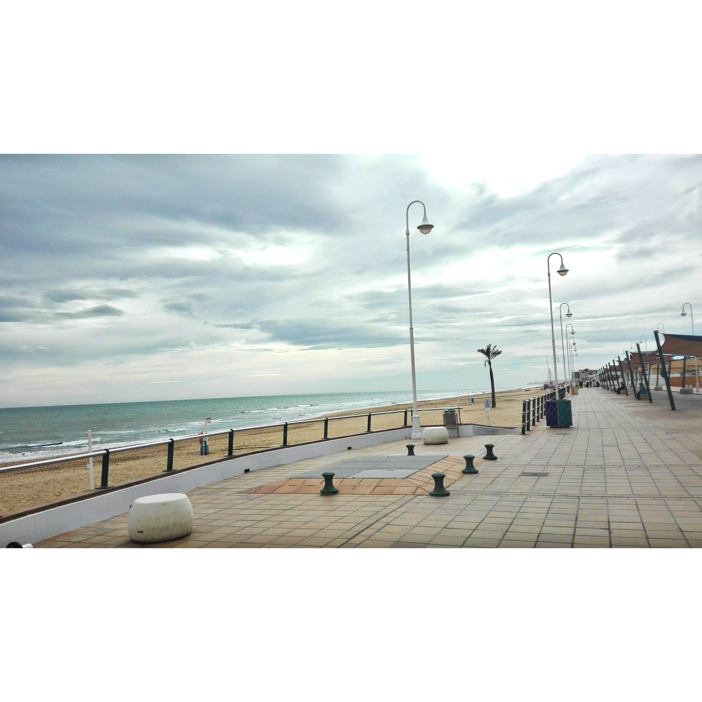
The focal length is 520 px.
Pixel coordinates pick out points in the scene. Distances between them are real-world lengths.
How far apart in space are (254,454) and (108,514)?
4.51 metres

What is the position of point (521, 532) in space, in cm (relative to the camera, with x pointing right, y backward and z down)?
(194, -597, 206)

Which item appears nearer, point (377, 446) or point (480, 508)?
point (480, 508)

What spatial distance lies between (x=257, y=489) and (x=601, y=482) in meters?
5.87

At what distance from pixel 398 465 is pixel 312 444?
3.74m

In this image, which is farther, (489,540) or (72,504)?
(72,504)

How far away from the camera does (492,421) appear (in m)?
35.1

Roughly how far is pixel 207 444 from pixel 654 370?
53.2 m

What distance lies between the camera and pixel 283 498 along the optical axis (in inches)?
335

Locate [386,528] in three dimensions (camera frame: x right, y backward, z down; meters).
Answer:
(0.44, -6.38, 2.15)

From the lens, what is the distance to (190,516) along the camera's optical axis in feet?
21.7

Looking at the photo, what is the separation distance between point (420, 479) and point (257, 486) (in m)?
2.98

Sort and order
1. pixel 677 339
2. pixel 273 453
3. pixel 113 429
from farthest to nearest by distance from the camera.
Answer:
pixel 113 429, pixel 677 339, pixel 273 453

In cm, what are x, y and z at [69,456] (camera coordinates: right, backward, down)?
(-389, -725, 145)

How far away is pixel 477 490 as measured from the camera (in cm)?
852

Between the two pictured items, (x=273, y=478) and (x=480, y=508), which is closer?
(x=480, y=508)

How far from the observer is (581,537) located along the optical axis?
224 inches

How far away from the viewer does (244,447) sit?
2311 cm

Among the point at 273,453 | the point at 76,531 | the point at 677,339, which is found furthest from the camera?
the point at 677,339

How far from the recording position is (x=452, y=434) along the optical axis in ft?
61.3

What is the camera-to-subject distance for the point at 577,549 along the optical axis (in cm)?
531

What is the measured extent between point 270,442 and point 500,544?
97.8 feet

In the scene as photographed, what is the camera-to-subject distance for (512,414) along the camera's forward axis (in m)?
41.5
